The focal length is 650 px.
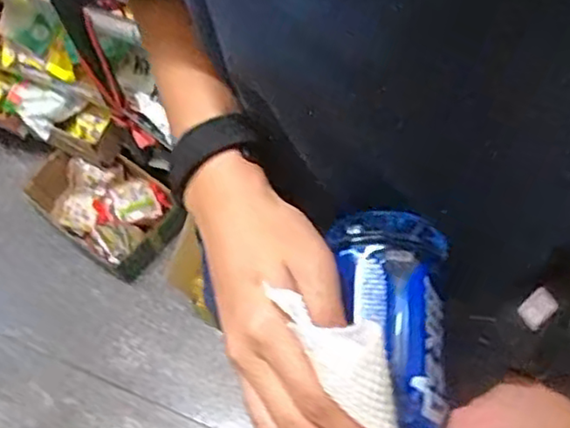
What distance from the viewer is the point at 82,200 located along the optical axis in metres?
1.462

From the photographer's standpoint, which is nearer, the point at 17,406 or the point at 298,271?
the point at 298,271

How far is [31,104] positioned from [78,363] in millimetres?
547

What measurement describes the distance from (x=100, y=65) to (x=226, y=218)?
93.3 centimetres

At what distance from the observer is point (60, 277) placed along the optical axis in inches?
58.75

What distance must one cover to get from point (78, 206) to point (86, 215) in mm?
30

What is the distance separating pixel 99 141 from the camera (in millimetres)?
1414

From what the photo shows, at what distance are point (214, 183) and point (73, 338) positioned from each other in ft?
3.886

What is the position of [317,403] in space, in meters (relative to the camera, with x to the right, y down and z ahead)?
(0.015, 0.085, 0.295)

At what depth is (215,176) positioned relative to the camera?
35.9 cm

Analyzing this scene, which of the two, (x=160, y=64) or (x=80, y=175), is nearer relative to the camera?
(x=160, y=64)

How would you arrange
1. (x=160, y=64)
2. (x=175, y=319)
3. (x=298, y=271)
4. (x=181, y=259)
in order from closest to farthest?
1. (x=298, y=271)
2. (x=160, y=64)
3. (x=181, y=259)
4. (x=175, y=319)

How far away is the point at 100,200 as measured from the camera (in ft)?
4.784

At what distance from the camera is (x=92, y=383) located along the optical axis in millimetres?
1381

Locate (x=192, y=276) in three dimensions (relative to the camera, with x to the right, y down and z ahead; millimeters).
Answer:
(-172, 116, 1241)

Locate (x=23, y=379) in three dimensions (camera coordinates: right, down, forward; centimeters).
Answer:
(-53.5, 33.9, 139.2)

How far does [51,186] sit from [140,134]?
293 mm

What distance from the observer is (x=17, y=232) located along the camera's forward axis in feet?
5.084

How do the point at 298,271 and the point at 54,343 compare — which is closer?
the point at 298,271

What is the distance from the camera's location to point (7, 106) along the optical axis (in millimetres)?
1445

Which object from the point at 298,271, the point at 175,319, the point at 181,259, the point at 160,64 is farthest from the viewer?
the point at 175,319

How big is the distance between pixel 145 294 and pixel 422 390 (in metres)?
1.194

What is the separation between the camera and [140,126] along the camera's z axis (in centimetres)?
128.2
